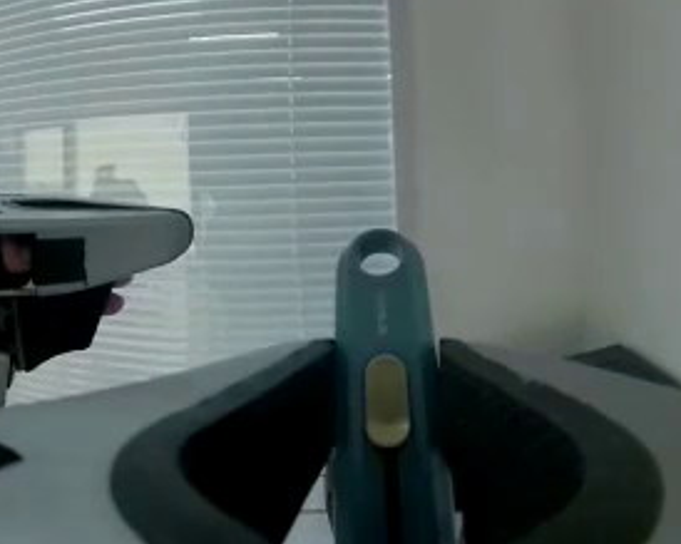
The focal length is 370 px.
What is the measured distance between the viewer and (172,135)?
51.8 cm

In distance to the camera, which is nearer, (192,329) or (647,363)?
(647,363)

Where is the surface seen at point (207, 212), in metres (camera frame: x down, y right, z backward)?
(-0.082, -0.198, -0.547)

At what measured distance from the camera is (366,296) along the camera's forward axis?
0.114 m

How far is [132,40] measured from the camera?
1.574 ft

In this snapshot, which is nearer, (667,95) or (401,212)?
(667,95)

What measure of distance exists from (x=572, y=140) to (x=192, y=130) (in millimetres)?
567

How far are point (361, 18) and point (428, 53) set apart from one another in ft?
0.381

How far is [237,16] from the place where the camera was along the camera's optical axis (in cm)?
46.4

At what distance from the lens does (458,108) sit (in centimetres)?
45.9

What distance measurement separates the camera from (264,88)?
1.617 feet

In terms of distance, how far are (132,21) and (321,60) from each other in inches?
12.55

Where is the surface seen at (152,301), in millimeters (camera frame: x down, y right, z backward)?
(57, -297, -592)

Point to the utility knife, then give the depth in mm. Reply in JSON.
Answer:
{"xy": [386, 351], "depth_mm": 110}

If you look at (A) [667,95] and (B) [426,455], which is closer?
(B) [426,455]

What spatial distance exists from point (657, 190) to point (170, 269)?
674 mm

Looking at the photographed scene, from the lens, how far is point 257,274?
56.9 centimetres

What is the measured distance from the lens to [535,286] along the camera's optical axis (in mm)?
526
